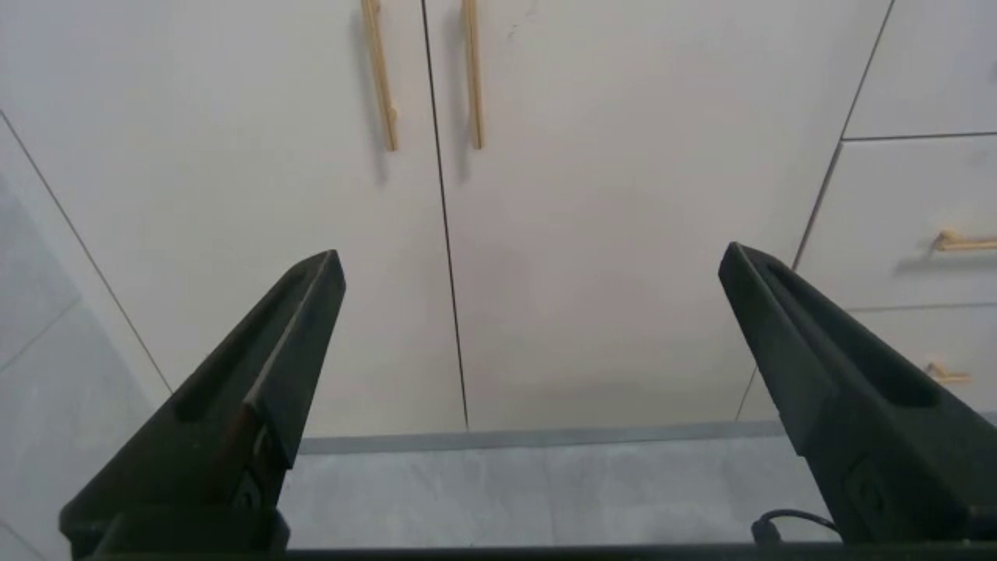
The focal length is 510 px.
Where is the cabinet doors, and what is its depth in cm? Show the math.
Pixel: (452, 203)
Edges: (447, 215), (809, 215)
Size in pixels = 809 − 447 = 362 px
Physical size ≈ 39.9 cm
Depth = focal length × physical size ÷ size in pixels = 510 × 39.9 ÷ 362 = 56.2 cm
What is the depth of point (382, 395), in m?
0.71
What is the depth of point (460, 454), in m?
0.85
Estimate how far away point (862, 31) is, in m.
0.45
